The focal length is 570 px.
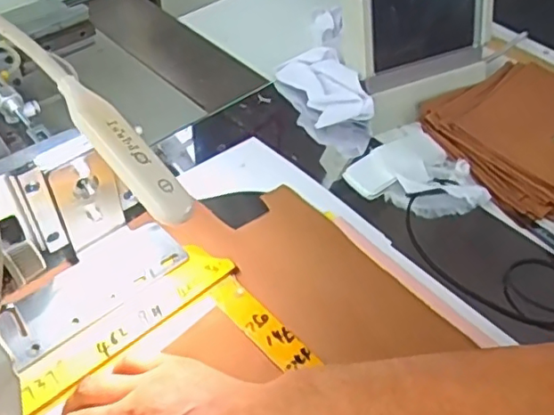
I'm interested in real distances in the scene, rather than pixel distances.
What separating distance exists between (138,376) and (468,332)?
0.781 ft

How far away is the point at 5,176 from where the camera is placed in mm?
361

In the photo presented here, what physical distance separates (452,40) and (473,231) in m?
0.21

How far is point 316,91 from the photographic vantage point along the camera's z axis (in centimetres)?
56.7

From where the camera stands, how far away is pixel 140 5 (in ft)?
2.54

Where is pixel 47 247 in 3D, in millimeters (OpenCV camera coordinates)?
(-166, 29, 411)

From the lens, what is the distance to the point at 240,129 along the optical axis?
1.851 ft

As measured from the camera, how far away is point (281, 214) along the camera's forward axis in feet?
1.61

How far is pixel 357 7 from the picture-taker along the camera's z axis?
1.714ft

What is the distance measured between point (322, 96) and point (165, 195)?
0.946ft

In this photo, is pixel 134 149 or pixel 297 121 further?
pixel 297 121

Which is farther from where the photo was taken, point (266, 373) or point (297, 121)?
point (297, 121)

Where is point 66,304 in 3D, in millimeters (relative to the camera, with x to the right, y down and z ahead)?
(-151, 69, 407)

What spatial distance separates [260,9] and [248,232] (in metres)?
0.42

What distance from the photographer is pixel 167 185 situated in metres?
0.32

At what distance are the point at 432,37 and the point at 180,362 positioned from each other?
42.9cm

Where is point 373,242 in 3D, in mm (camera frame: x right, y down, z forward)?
(80, 29, 473)

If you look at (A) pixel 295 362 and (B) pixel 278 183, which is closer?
(A) pixel 295 362

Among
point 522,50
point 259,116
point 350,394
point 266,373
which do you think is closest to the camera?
point 350,394

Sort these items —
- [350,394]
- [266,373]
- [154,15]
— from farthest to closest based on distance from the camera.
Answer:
[154,15], [266,373], [350,394]

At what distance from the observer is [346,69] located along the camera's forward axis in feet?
1.86

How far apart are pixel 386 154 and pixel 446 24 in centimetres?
16.7

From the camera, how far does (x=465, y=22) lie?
0.59m
